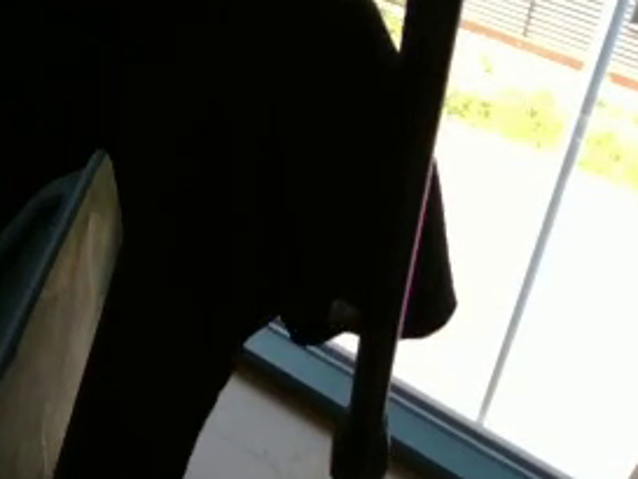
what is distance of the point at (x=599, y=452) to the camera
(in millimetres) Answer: 1299 millimetres
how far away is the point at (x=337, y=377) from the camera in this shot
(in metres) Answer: 1.355 metres
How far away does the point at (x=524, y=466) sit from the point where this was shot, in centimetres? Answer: 131.6 centimetres
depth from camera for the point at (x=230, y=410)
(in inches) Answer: 53.4 inches
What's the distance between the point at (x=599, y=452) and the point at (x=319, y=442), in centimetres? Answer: 48.7 centimetres
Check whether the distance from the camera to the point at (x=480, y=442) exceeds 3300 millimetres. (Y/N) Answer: N
